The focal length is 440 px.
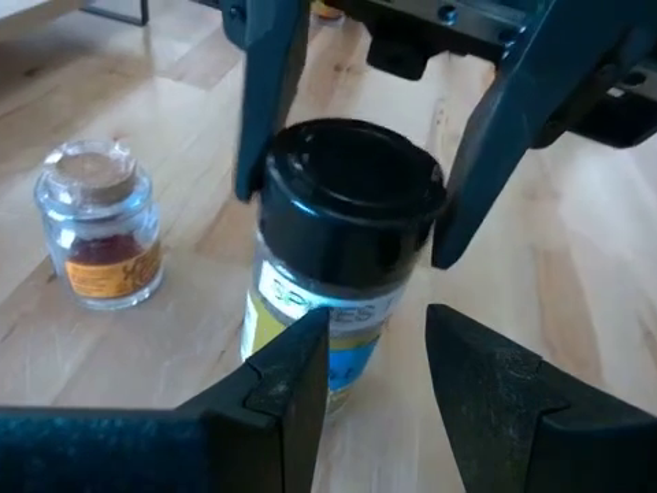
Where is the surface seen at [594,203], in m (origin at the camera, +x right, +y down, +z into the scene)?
(0.194, -0.031, 0.319)

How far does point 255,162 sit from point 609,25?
3.62 inches

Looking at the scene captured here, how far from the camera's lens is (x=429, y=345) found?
0.10m

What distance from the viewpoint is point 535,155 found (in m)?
0.35

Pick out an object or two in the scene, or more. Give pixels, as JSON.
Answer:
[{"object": "small clear jar", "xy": [99, 226]}]

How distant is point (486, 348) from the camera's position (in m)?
0.08

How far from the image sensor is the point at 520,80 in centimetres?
10.9

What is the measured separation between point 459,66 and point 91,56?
13.74 inches

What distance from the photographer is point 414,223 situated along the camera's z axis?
0.10 meters

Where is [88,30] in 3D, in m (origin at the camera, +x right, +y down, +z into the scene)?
(-0.202, -0.182, 0.373)

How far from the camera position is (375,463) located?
15.9 centimetres

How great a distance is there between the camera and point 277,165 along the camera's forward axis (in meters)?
0.10

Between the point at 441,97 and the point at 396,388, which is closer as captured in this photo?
the point at 396,388

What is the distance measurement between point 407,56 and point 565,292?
16.4cm

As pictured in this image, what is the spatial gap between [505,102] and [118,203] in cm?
12.9

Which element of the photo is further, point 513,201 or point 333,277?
point 513,201

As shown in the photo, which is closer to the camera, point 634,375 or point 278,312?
point 278,312

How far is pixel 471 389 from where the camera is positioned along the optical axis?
78 millimetres
